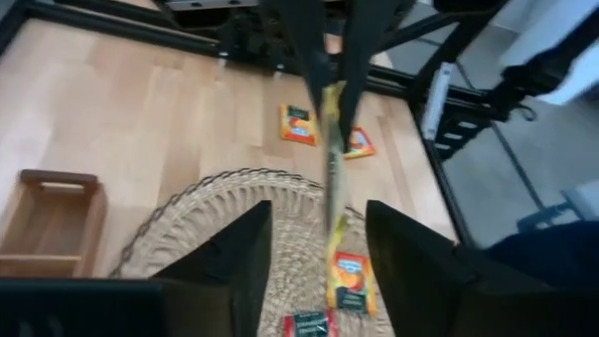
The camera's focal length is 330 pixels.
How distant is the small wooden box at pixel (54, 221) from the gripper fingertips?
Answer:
approx 35.2 centimetres
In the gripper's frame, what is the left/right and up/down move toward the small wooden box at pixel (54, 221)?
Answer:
left: 25.4 centimetres, down: 12.8 centimetres
